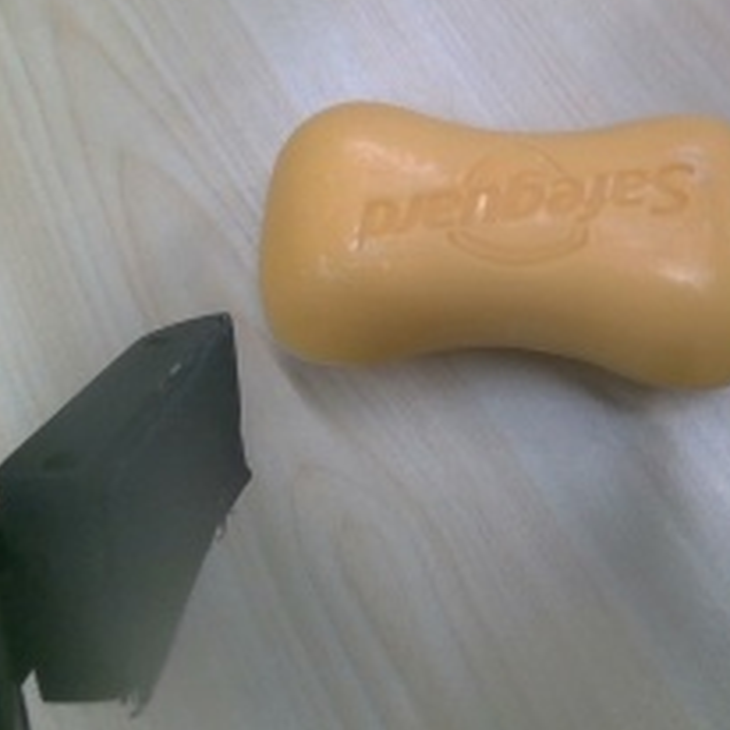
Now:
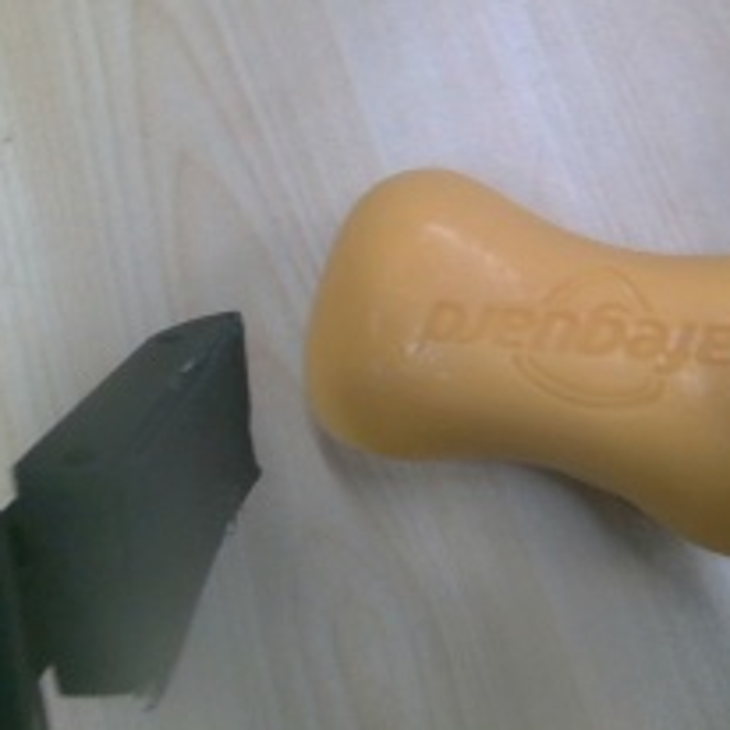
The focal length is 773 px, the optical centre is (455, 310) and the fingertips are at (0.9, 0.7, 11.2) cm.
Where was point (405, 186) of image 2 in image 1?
[323, 118]
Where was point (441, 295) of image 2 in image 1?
[371, 195]
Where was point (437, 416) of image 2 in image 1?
[389, 307]
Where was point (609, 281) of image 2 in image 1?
[521, 154]
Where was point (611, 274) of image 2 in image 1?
[521, 148]
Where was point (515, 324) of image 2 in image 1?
[443, 206]
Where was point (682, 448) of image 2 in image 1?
[616, 284]
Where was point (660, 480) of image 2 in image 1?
[604, 321]
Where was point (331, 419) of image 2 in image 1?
[293, 342]
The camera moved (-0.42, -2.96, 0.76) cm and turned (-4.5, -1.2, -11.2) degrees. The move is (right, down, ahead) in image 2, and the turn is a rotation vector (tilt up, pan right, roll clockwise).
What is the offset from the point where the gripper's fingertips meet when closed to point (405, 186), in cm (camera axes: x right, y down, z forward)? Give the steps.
Match in image 1: (323, 118)
Lens distortion: small
With the camera's turn undone = (323, 118) rotated by (4.5, 1.2, 11.2) degrees = (383, 32)
Parallax in y = 32 − 186 = -154 px
Pixels from centre = 32 − 310 = -278 px
Depth = (focal length × move down − pixels from centre × move ahead) / parallax = (773 × (-2.96) − (-278) × 0.76) / (-154) = (-2288.08 − (-211.28)) / (-154) = -2076.8 / (-154) = 13.5 cm
Right of the camera = (x − centre x) × depth / focal length = (405 − 455) × 13.5 / 773 = -0.9 cm
Down from the camera = (y − centre y) × depth / focal length = (186 − 310) × 13.5 / 773 = -2.2 cm
Offset = (right, down, depth) − fingertips = (-0.9, -2.2, 13.5) − (0.9, 0.7, 11.2) = (-1.8, -2.9, 2.3) cm
Between the fingers? no
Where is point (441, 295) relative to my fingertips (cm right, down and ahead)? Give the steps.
Match in image 1: (371, 195)
Lens distortion: small
With the camera's turn undone = (371, 195) rotated by (4.5, 1.2, 11.2) degrees = (416, 120)
Parallax in y = 120 − 295 = -175 px
Pixels from centre = 120 − 310 = -190 px
Depth = (focal length × move down − pixels from centre × move ahead) / parallax = (773 × (-2.96) − (-190) × 0.76) / (-175) = (-2288.08 − (-144.4)) / (-175) = -2143.68 / (-175) = 12.2 cm
Right of the camera = (x − centre x) × depth / focal length = (441 − 455) × 12.2 / 773 = -0.2 cm
Down from the camera = (y − centre y) × depth / focal length = (295 − 310) × 12.2 / 773 = -0.2 cm
Offset = (right, down, depth) − fingertips = (-0.2, -0.2, 12.2) − (0.9, 0.7, 11.2) = (-1.1, -0.9, 1.0) cm
Between the fingers? maybe
